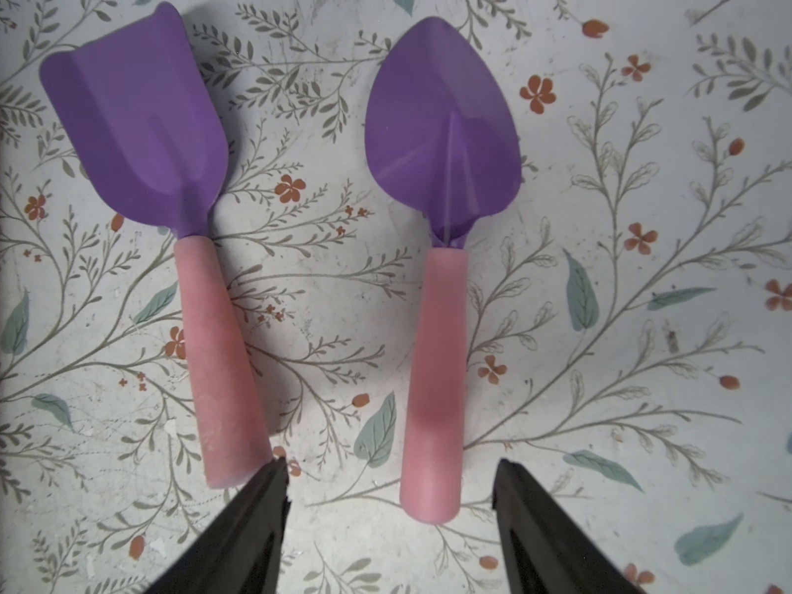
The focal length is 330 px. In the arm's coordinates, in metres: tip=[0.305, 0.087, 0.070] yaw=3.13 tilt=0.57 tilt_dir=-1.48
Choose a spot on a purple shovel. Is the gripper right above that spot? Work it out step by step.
Purple shovel: pixel (124, 87)
Going straight down, the gripper lands at: (404, 436)
Gap right in the image ≈ -0.135 m
Gap up in the image ≈ 0.147 m
Image right, in the arm's axes = (cos(yaw), sin(yaw)) = (cos(3.13), sin(3.13)) = (-1.000, 0.012)
Image up, in the arm's axes = (-sin(yaw), cos(yaw)) = (-0.012, -1.000)
Move = gap right · image right + gap up · image up = -0.135 · (-1.000, 0.012) + 0.147 · (-0.012, -1.000) = (0.133, -0.149) m
Target = tip + move = (0.305, 0.087) + (0.133, -0.149) = (0.438, -0.062) m
Length of the move = √(0.133² + (-0.149)²) = 0.200 m
Lined up (within 0.02 m)? 0.200 ≥ 0.02, so no
